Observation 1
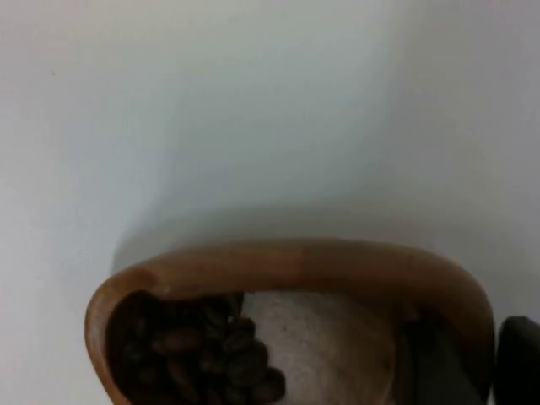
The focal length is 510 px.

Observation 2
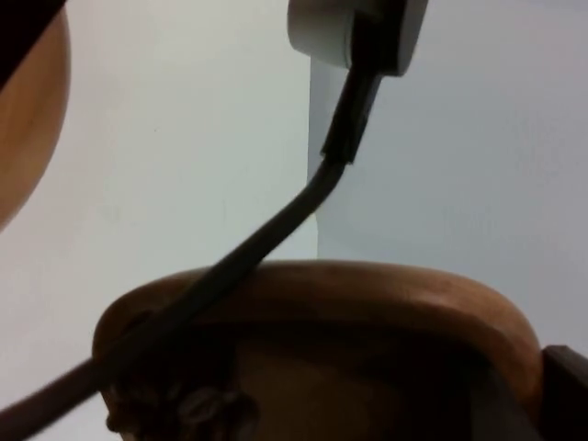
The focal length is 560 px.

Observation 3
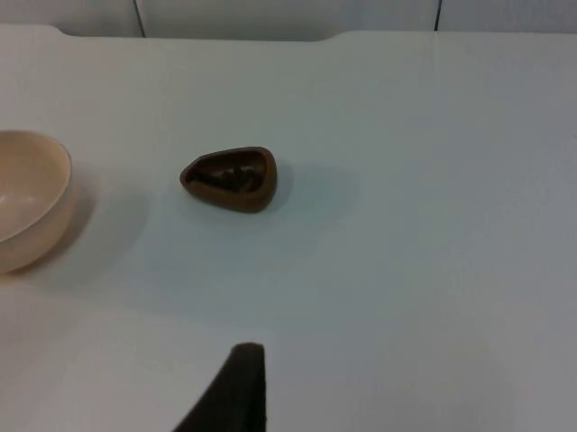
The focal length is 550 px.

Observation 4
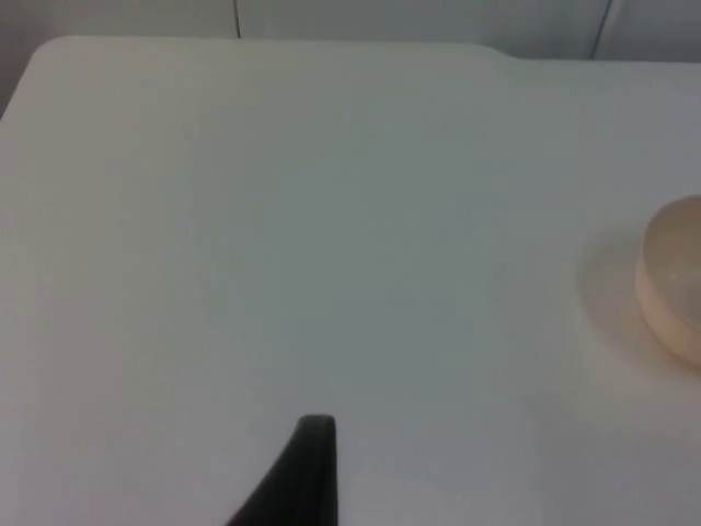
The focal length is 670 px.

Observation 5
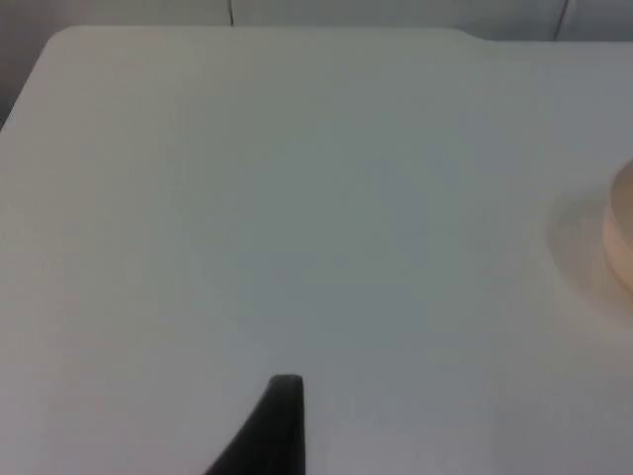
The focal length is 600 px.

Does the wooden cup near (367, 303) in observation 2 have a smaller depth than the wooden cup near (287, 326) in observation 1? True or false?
true
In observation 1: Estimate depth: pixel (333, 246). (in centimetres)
about 11.8 cm
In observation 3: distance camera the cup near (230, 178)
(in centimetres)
about 54.9 cm
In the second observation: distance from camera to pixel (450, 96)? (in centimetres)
about 52.5 cm
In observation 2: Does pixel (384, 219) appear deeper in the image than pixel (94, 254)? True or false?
true
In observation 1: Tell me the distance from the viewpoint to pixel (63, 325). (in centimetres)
about 14.7 cm
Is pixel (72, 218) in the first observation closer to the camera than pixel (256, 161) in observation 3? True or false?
true
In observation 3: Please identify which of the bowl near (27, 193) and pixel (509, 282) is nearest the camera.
pixel (509, 282)
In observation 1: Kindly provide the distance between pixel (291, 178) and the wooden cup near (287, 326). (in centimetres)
about 4.0 cm
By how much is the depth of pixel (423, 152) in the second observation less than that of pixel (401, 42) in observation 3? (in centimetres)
14.8 cm
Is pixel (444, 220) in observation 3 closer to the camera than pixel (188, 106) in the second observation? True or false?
false
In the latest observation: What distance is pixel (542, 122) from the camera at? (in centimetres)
about 62.5 cm
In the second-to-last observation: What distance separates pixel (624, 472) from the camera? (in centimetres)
about 44.5 cm
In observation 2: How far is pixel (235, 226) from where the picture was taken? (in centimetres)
about 51.4 cm
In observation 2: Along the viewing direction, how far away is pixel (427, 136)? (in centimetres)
about 55.3 cm
